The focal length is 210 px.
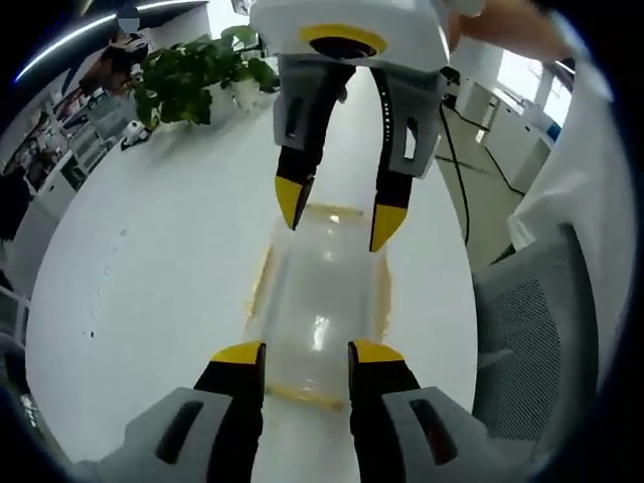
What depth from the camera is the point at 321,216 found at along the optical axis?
29.9cm

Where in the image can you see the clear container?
[317,302]

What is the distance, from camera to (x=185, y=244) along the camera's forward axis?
0.28 m

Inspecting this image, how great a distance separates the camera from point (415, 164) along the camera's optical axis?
10.8 cm

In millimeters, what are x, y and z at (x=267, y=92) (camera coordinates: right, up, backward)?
(-170, 508, -568)

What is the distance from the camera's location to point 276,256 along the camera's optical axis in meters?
0.27

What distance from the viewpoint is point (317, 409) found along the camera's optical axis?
0.17 m

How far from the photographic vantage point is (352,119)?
461 mm

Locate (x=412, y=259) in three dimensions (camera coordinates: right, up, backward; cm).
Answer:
(12.5, -2.0, -26.3)

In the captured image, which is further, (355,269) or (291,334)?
(355,269)

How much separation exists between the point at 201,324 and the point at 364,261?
0.22 m

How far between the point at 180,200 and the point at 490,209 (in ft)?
6.44

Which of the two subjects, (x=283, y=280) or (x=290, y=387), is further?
(x=283, y=280)

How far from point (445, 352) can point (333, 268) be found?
17.8 centimetres

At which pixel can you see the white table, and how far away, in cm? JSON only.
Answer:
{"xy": [151, 252], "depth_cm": 27.1}

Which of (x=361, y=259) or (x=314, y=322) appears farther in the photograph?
(x=361, y=259)

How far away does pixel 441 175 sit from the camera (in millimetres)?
354

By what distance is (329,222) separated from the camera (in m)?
0.29

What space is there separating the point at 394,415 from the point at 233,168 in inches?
16.27
